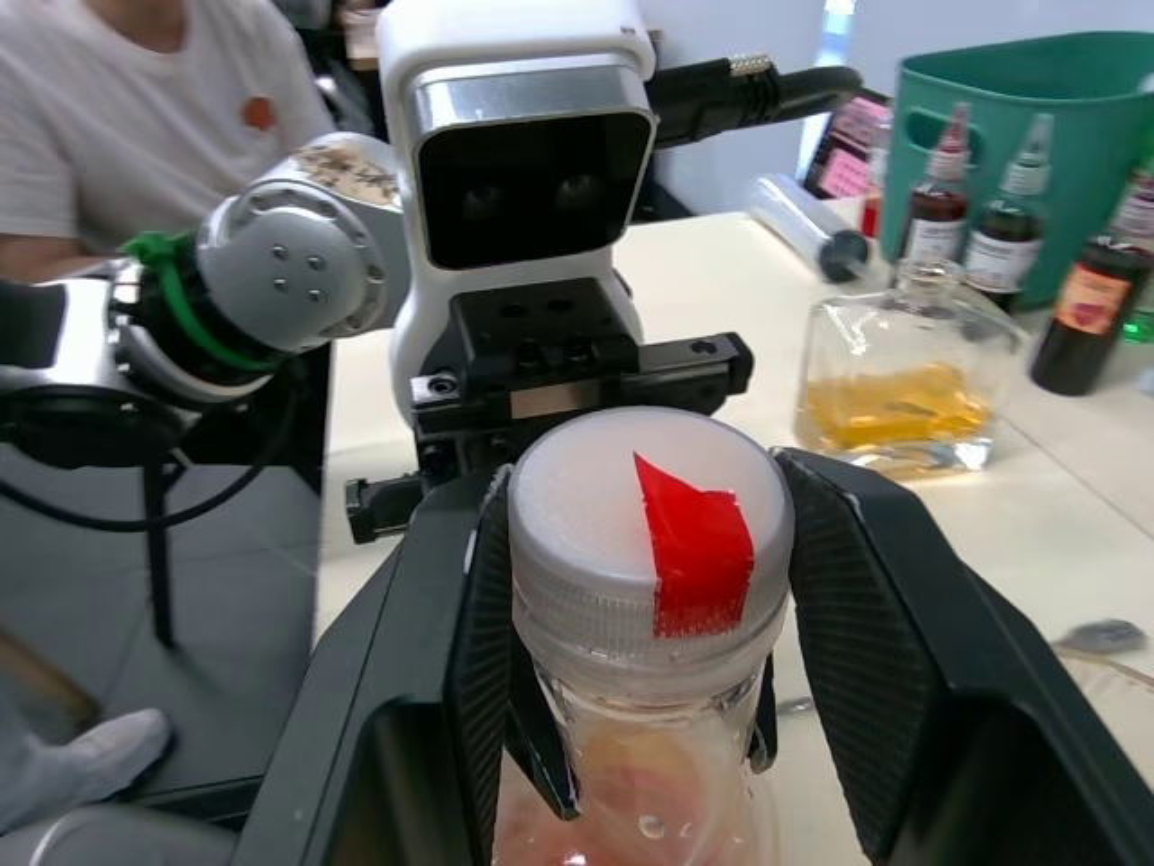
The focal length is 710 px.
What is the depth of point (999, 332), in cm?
35.2
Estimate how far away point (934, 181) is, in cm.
47.0
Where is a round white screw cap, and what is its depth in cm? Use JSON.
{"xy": [648, 506], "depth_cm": 8.7}
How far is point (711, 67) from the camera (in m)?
0.145
